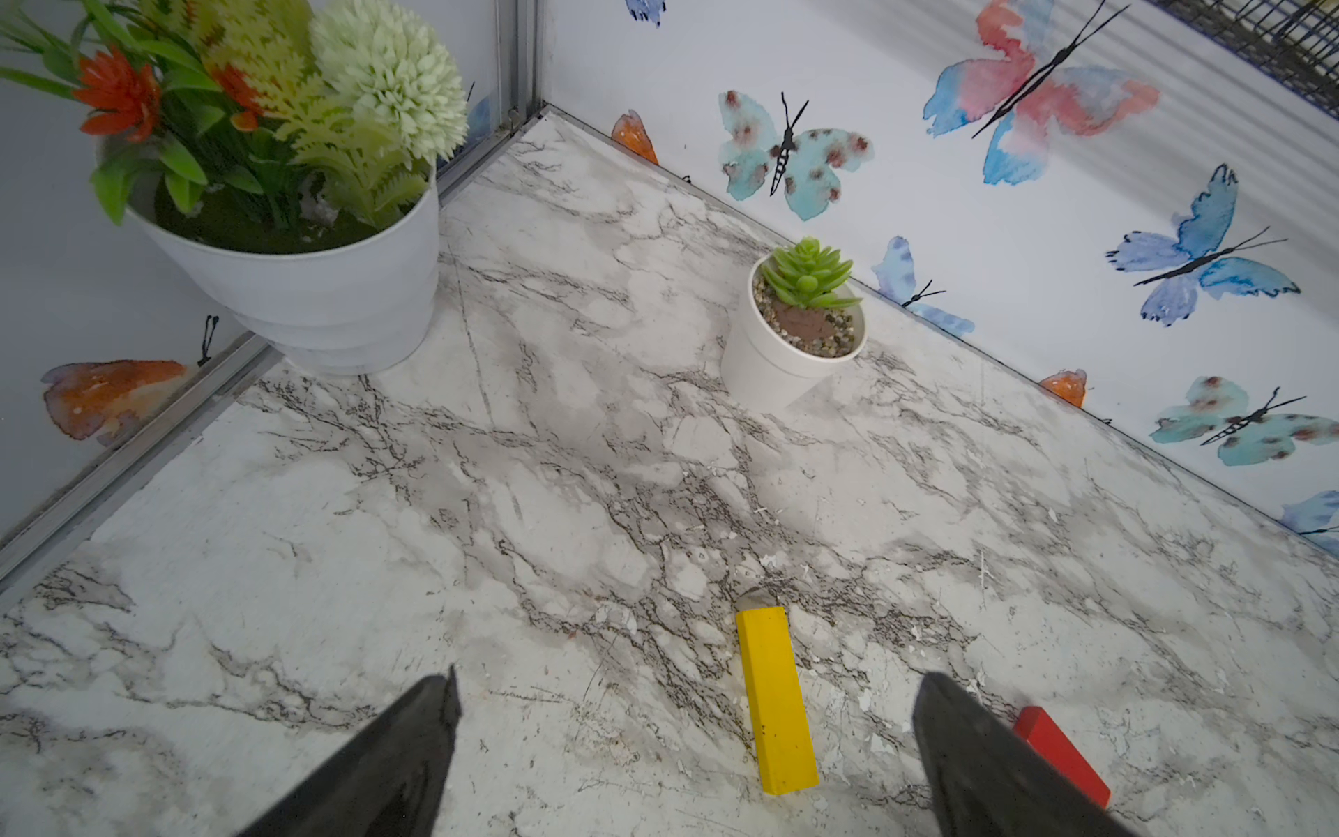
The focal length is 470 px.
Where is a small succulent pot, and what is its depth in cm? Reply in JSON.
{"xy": [792, 344], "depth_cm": 32.2}
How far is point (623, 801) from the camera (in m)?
0.248
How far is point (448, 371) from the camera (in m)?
0.322
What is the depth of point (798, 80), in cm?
41.5
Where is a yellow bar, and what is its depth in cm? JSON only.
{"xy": [788, 765], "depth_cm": 26.4}
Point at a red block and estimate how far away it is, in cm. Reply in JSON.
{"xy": [1039, 730], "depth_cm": 31.4}
